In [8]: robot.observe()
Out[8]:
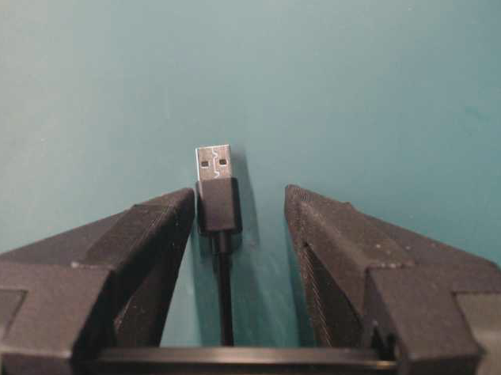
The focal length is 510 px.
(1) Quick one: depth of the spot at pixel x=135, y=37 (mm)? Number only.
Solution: 181
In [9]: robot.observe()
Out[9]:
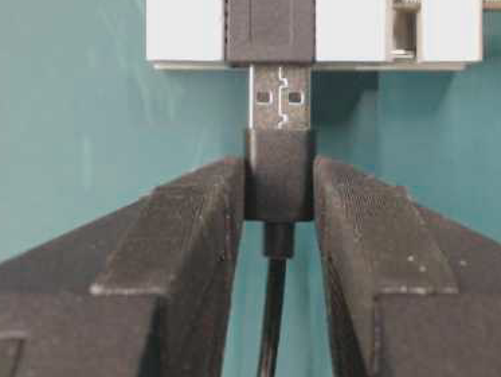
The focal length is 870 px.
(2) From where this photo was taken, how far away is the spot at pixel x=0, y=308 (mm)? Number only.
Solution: 81
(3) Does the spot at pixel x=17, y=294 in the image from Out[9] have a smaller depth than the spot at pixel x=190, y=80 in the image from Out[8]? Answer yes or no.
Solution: yes
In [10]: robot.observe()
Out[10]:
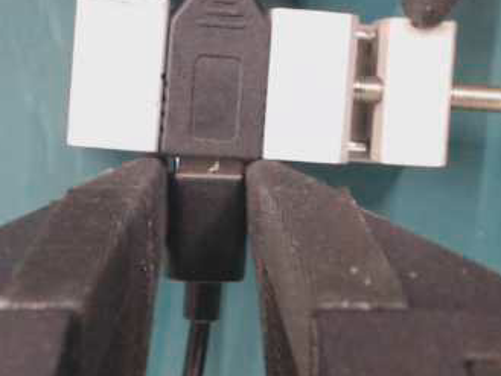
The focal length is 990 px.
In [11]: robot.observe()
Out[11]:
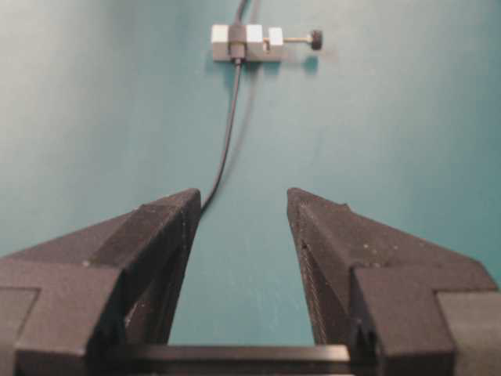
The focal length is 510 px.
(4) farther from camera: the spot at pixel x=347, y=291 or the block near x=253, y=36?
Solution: block near x=253, y=36
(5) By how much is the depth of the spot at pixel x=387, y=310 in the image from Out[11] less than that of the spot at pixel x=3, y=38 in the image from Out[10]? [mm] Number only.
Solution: 102
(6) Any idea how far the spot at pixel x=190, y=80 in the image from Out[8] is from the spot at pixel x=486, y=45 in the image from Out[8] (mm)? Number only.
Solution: 97
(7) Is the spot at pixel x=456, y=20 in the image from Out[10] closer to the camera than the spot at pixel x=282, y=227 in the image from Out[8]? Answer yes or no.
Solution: no
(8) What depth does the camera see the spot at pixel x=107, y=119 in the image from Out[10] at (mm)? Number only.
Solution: 163
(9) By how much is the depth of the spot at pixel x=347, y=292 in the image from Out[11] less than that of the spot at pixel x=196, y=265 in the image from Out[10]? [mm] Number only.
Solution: 87
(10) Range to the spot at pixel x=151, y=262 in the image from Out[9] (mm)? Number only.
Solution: 93
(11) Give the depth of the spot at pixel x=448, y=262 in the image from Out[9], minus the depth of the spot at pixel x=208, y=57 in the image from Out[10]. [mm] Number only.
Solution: -73
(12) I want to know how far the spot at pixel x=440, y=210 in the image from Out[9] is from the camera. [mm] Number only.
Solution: 185
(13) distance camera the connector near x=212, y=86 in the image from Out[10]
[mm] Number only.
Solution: 166
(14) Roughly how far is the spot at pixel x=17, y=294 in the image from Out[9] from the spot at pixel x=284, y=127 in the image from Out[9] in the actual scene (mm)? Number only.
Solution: 93
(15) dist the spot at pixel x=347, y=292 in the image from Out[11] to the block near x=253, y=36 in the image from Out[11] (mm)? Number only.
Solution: 413
